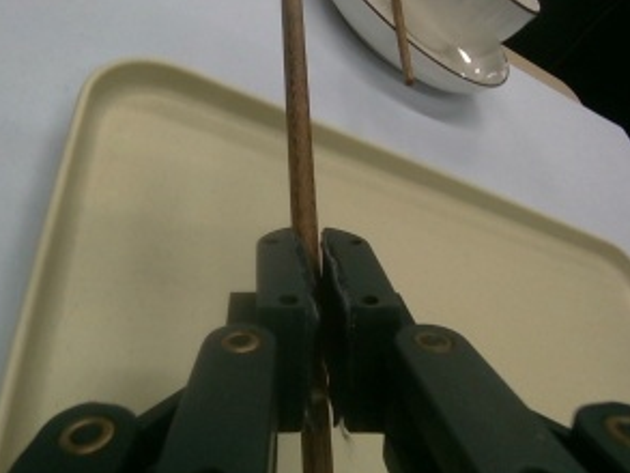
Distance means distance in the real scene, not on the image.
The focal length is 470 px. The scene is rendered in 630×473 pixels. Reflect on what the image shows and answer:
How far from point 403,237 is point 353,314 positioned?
163mm

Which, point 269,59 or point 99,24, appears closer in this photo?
point 99,24

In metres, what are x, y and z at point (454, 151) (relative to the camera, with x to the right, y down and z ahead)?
(0.092, -0.057, 0.324)

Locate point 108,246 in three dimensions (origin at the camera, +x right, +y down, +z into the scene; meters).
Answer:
(-0.065, 0.003, 0.141)

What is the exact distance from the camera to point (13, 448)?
0.334 feet

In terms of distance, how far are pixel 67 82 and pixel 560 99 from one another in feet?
1.67

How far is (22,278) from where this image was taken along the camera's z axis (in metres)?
0.12

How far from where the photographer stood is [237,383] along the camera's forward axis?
0.197 ft

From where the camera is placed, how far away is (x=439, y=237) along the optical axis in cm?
25.0

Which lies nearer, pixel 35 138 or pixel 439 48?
pixel 35 138

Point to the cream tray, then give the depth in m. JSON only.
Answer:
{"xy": [164, 196], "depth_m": 0.163}

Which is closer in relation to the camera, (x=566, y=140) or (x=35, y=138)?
(x=35, y=138)

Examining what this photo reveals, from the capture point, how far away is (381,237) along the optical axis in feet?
0.73

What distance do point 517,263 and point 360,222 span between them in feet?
0.38

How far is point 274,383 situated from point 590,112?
0.61 metres

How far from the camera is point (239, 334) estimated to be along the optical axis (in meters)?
0.07

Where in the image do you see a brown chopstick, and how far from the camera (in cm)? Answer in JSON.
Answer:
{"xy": [299, 132], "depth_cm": 12.1}

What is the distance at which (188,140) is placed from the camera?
183 mm

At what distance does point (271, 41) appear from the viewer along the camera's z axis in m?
0.27

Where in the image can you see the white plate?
(456,61)
